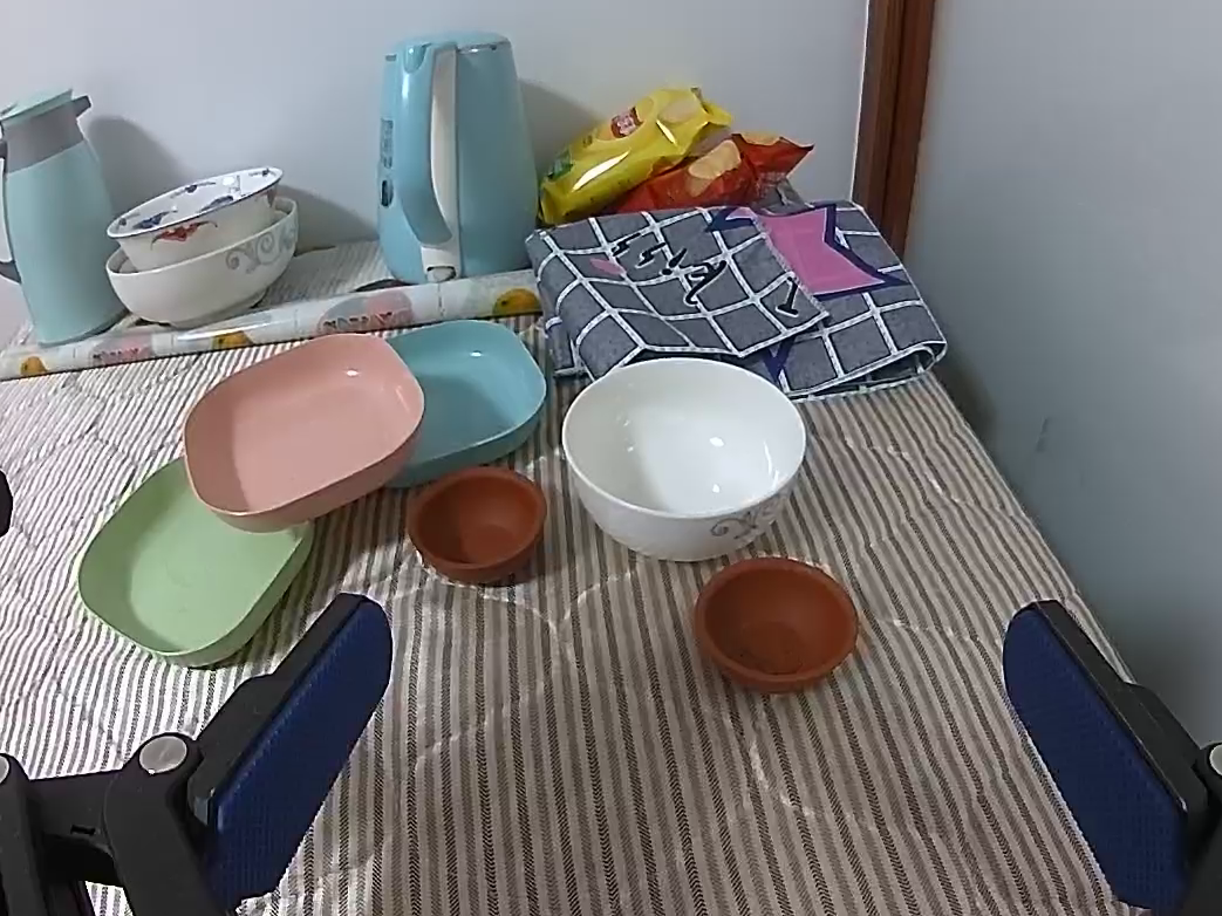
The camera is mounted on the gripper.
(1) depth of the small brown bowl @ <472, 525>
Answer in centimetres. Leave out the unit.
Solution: 36.8
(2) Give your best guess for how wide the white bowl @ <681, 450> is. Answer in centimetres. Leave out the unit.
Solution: 11.7
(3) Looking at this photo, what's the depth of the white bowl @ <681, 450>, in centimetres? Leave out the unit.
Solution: 40.3
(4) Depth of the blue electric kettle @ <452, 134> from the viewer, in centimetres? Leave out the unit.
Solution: 50.5
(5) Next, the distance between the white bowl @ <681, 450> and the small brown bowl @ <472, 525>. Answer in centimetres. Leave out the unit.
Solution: 12.2
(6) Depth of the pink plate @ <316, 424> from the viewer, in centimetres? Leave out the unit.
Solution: 38.6
